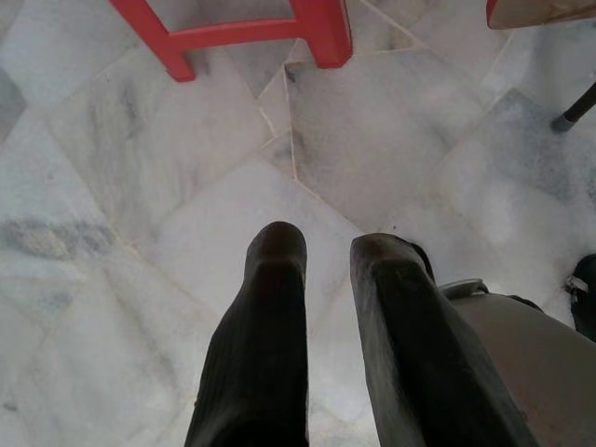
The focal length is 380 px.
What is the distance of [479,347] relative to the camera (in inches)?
2.41

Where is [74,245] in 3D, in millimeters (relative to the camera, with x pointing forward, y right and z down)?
(735, -438, 42)

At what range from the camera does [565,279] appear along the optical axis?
23.02 inches

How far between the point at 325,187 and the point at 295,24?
9.91 inches

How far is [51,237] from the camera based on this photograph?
74.5 centimetres

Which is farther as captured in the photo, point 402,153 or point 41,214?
point 41,214

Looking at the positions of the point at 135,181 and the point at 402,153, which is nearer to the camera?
the point at 402,153

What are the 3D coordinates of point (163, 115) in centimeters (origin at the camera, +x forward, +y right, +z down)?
(69.5, -25.1, -20.0)

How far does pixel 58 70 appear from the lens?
0.737 meters

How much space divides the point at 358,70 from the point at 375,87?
4.2 cm

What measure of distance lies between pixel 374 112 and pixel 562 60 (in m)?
0.294

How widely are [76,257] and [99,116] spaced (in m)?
0.275

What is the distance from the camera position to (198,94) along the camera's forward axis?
682 mm

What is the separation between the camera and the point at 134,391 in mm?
721

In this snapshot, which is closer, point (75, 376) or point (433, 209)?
point (433, 209)

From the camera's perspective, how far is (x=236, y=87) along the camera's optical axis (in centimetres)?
67.0

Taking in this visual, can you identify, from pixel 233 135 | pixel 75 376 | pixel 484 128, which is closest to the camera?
pixel 484 128

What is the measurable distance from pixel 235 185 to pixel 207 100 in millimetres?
164

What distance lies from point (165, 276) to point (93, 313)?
0.173 m

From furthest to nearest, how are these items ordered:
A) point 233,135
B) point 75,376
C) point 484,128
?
point 75,376 > point 233,135 > point 484,128

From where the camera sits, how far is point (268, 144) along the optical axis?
0.660 meters

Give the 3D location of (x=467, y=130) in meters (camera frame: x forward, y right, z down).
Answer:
(0.607, 0.270, -0.149)

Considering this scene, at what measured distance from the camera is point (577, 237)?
1.906ft
